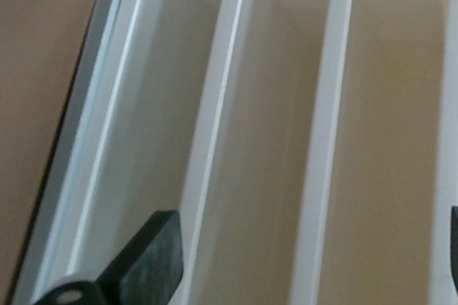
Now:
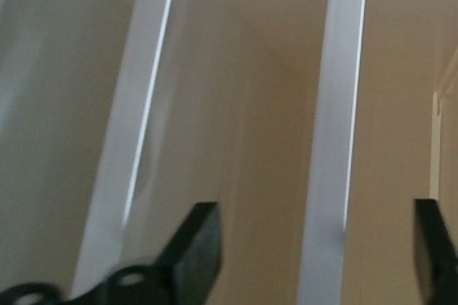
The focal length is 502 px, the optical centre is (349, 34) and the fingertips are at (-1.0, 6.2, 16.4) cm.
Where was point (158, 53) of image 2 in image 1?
[231, 46]
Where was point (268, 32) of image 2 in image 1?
[303, 26]
